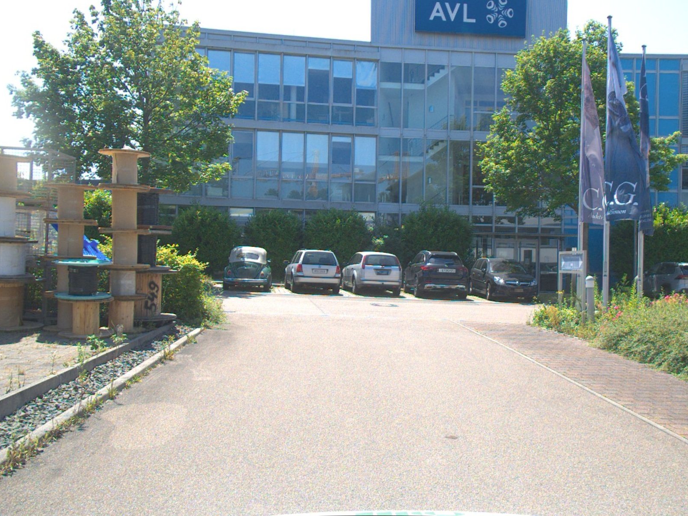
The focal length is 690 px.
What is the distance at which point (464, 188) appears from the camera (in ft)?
131

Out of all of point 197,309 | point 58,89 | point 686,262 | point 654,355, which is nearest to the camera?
point 654,355

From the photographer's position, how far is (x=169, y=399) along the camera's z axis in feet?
23.6

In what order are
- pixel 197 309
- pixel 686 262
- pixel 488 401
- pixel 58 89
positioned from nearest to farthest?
1. pixel 488 401
2. pixel 197 309
3. pixel 58 89
4. pixel 686 262

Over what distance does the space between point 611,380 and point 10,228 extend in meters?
9.84

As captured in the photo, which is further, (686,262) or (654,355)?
(686,262)

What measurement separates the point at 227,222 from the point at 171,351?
66.2 ft

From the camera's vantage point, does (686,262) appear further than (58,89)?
Yes

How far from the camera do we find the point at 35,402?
21.3ft

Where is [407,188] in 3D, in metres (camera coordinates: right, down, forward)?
(3.37, -3.55, 36.86)

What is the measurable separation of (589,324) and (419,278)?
11.3 metres

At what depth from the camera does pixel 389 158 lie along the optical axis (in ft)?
115

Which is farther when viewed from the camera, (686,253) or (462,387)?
(686,253)

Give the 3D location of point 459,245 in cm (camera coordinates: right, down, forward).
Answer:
(515, -54, 3080)

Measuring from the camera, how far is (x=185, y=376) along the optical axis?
8.54m

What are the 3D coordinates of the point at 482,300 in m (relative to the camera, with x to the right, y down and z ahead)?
(4.92, 1.43, 24.46)

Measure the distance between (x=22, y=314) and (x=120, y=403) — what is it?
523 centimetres

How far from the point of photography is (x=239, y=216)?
33671mm

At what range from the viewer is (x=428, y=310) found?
19790 millimetres

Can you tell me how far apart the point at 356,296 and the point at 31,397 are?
1798cm

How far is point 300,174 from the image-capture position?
3419 centimetres

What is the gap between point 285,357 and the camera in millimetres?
9992

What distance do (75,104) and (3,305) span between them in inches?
501
